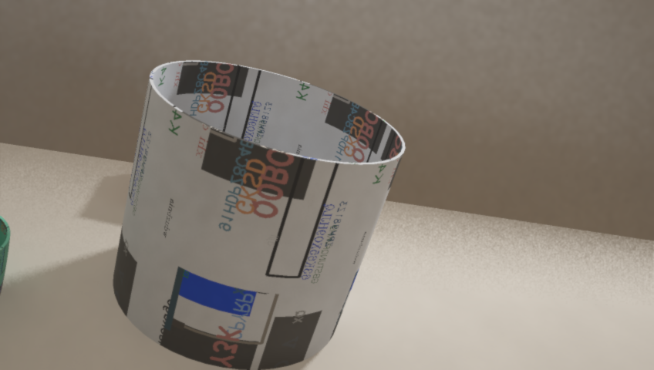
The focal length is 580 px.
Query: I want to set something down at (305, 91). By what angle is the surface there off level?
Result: Approximately 90 deg.
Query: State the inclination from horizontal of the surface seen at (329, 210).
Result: Approximately 90 deg.
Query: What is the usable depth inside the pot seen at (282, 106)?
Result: Approximately 14.4 centimetres.
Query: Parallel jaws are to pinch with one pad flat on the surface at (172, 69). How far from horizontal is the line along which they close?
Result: Approximately 0 deg.
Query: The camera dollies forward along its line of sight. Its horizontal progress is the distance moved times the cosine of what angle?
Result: Approximately 22 deg.
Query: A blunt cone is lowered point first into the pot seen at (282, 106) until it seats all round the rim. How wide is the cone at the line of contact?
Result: Approximately 16.6 centimetres.
